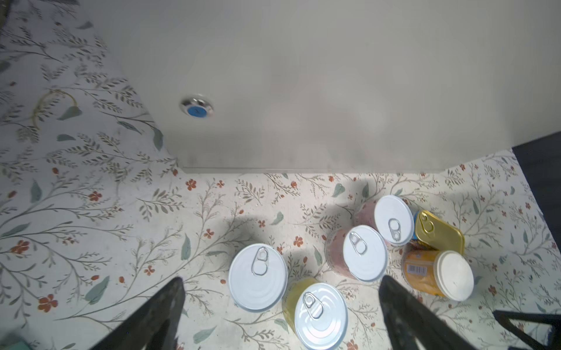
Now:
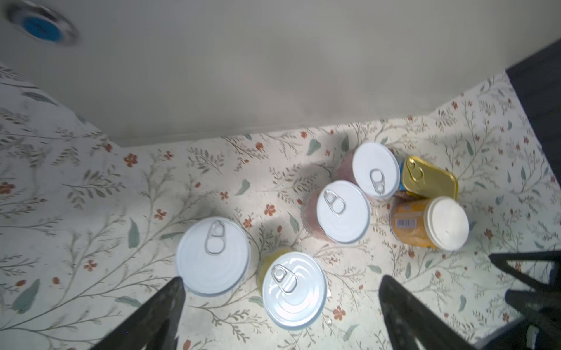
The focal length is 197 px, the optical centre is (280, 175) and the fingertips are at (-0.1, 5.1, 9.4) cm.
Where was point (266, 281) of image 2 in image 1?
[298, 305]
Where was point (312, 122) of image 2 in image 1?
[338, 169]
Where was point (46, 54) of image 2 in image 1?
[186, 119]
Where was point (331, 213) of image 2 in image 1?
[354, 252]
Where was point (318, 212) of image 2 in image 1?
[344, 250]
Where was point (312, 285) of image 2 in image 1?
[336, 314]
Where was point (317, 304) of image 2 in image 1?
[338, 333]
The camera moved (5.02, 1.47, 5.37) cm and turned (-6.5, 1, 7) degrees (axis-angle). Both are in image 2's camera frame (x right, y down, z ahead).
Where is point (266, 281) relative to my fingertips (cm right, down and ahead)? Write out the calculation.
Match in image 1: (298, 305)
Lens distortion: small
With the camera's turn undone = (298, 305) rotated by (6.5, -1, -7) degrees = (307, 272)
Disparity in x = 307 - 266 = 41 px
Pixels from centre = 307 - 280 = 27 px
Depth = (focal length * move right - pixels from centre * move ahead) / disparity = (197 * 5.02 - 27 * 5.37) / 41 = (988.94 - 144.99) / 41 = 843.95 / 41 = 20.6 cm
Right of the camera: about -1.5 cm
Down from the camera: about 10.4 cm
From the fingertips = (right, down, depth) - fingertips = (-1.5, 10.4, 20.6) - (-0.1, 5.1, 9.4) = (-1.4, 5.3, 11.2) cm
Would the fingertips close on that exact spot? no
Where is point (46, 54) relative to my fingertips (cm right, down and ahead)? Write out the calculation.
Match in image 1: (186, 119)
Lens distortion: small
With the camera's turn undone = (186, 119) rotated by (6.5, -1, -7) degrees = (170, 106)
Disparity in x = 170 - 46 = 124 px
Pixels from centre = 170 - 280 = -110 px
Depth = (focal length * move right - pixels from centre * move ahead) / disparity = (197 * 5.02 - (-110) * 5.37) / 124 = (988.94 - (-590.7)) / 124 = 1579.64 / 124 = 12.7 cm
Right of the camera: about -15.1 cm
Down from the camera: about -7.3 cm
From the fingertips = (right, down, depth) - fingertips = (-15.1, -7.3, 12.7) - (-0.1, 5.1, 9.4) = (-15.0, -12.4, 3.3) cm
Would the fingertips close on that exact spot? no
